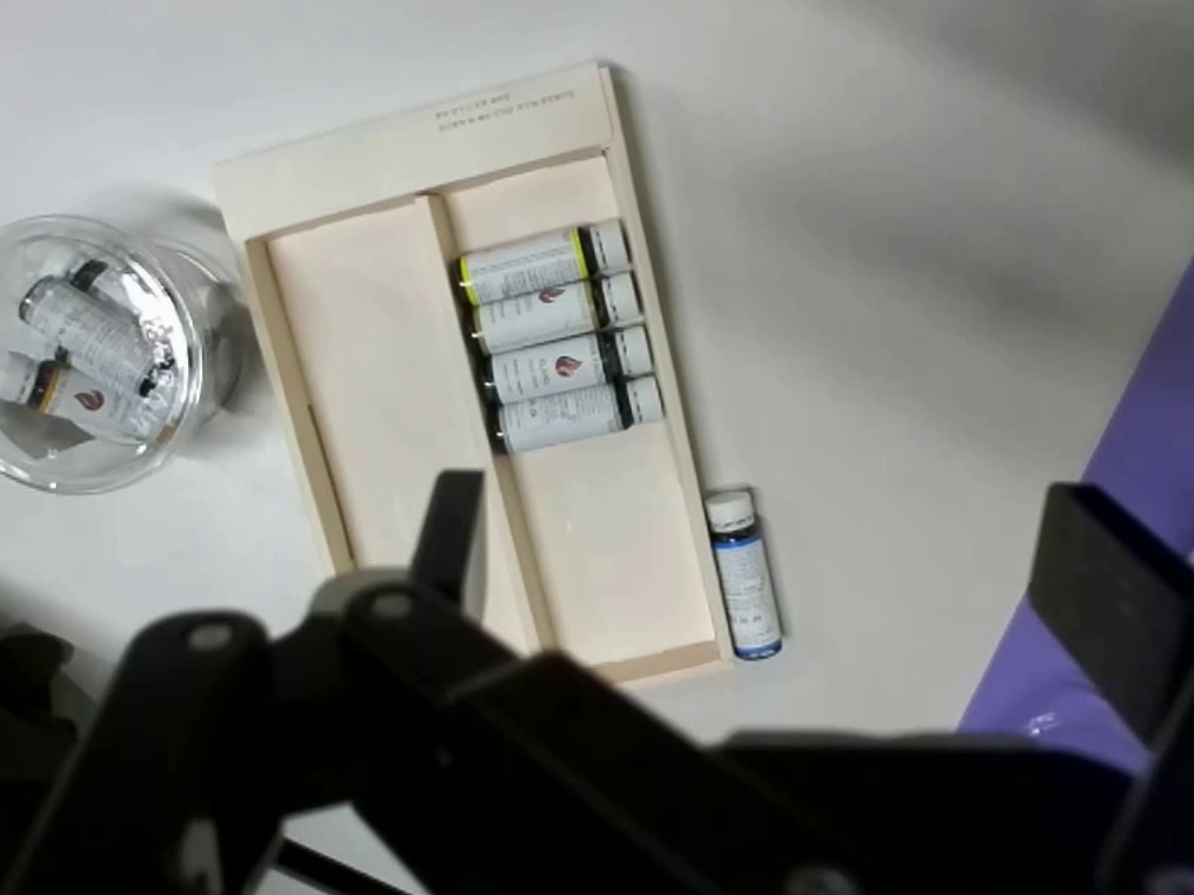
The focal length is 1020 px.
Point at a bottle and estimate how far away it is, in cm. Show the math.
Pixel: (748, 587)
Opposite edges: (726, 488), (762, 658)
Size in pixels = sqrt((762 - 726)^2 + (658 - 488)^2) = 174 px
Physical size: about 8.8 cm
Depth = focal length * physical size / size in pixels = 1020 * 8.8 / 174 = 51.6 cm
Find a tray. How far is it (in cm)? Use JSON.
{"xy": [359, 352], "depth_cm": 49.5}
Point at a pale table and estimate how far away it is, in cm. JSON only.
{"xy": [878, 448], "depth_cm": 49.4}
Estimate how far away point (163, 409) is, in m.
0.45
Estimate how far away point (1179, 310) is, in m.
0.48
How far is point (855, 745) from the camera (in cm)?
9.6
